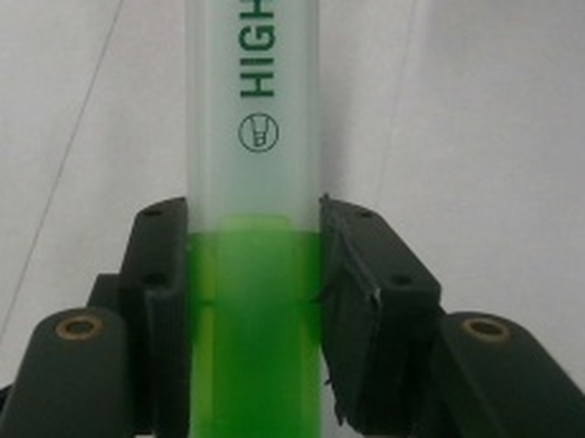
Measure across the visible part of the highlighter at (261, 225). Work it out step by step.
Real size ≈ 2.2 cm
Edges: (188, 225), (317, 225)
Size in the image = 317 - 188 = 129 px
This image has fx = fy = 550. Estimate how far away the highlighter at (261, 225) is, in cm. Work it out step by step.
Depth = focal length * real size / size in the image = 550 * 2.2 / 129 = 9.4 cm
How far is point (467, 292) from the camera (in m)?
0.149
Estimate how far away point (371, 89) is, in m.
0.166
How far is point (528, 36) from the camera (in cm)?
17.0
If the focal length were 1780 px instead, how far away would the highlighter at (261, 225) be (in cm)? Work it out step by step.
Depth = focal length * real size / size in the image = 1780 * 2.2 / 129 = 30.4 cm
